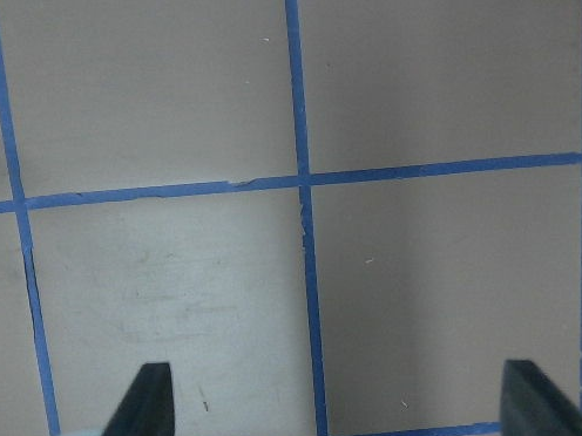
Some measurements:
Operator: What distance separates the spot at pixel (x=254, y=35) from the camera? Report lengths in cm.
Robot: 44.7
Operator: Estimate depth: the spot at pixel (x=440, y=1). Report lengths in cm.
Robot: 44.4
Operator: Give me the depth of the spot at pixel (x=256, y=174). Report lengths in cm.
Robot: 46.0
